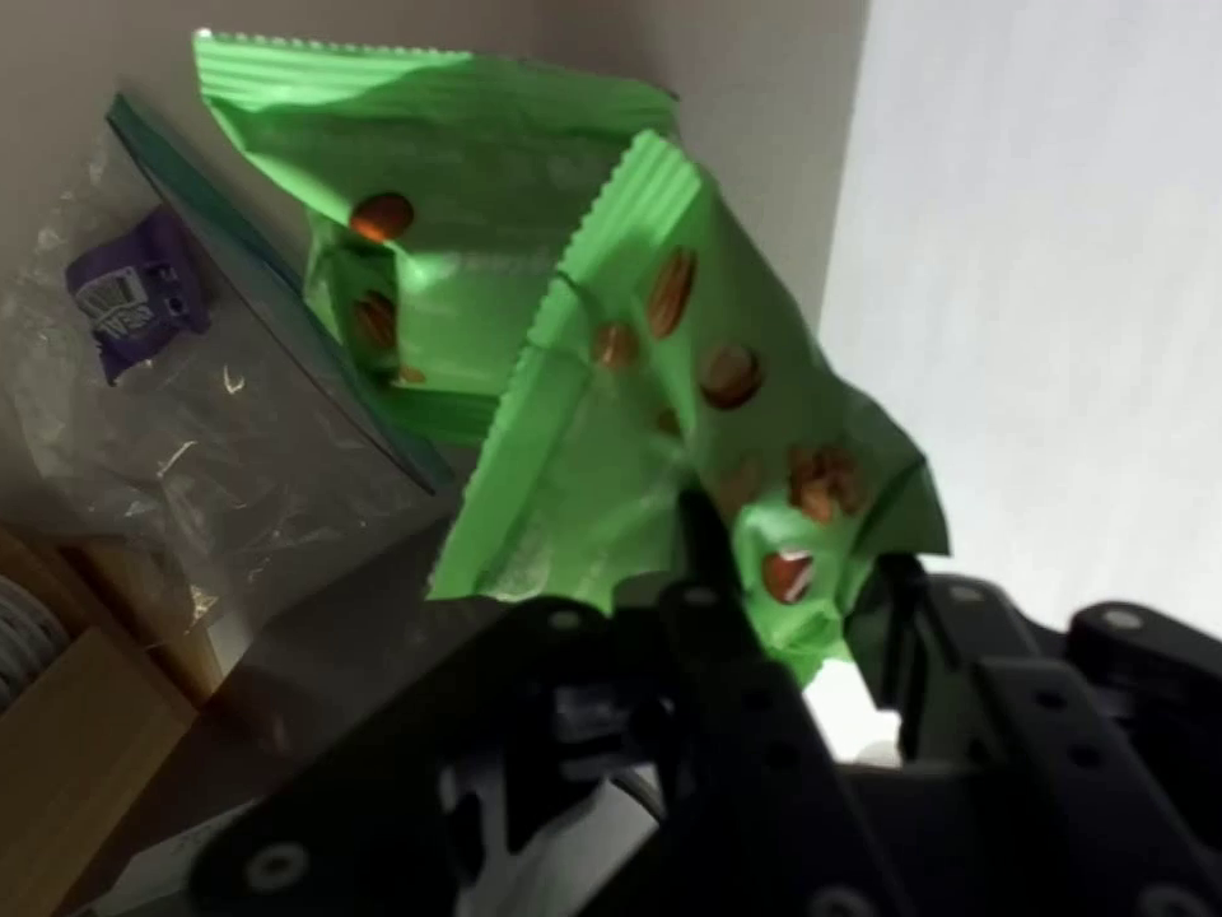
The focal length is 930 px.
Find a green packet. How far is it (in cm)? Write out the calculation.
Location: (675, 390)
Endpoints: (521, 356), (944, 523)
Apparent size = √((944 − 521)² + (523 − 356)²) = 455 px
Actual size ≈ 7.7 cm
Depth = focal length × actual size / apparent size = 930 × 7.7 / 455 = 15.7 cm
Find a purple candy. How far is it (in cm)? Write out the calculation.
Location: (131, 278)
Endpoints: (90, 322), (193, 262)
Apparent size = √((193 − 90)² + (322 − 262)²) = 119 px
Actual size ≈ 4.6 cm
Depth = focal length × actual size / apparent size = 930 × 4.6 / 119 = 35.9 cm
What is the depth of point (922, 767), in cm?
9.8
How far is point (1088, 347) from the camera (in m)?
0.33
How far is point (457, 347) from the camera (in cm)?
18.8
